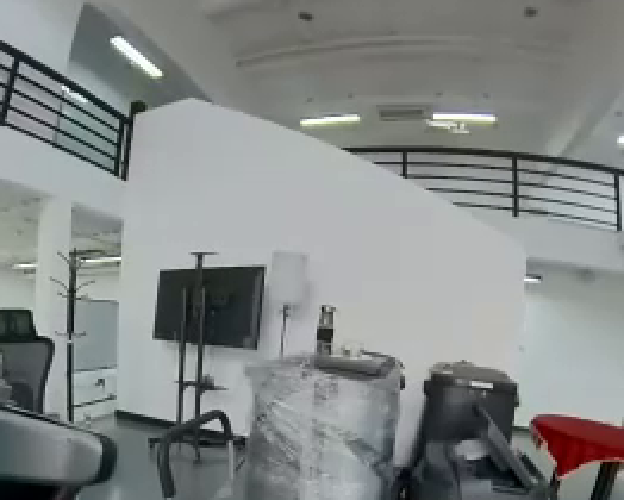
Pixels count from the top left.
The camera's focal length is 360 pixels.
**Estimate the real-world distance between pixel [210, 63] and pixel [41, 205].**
approximately 406.5 cm

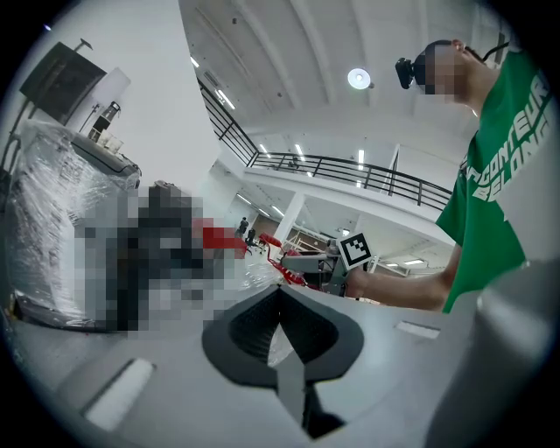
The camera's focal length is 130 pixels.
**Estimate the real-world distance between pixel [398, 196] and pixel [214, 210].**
approximately 615.9 cm

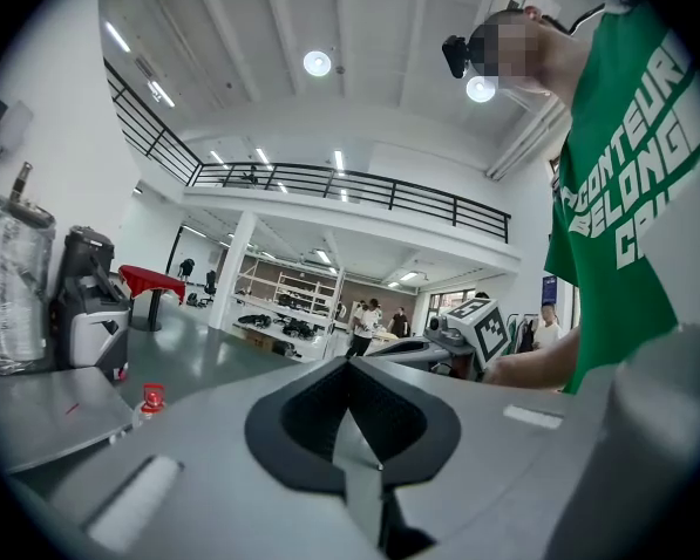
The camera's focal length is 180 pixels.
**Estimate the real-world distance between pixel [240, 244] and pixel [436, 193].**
approximately 395.5 cm

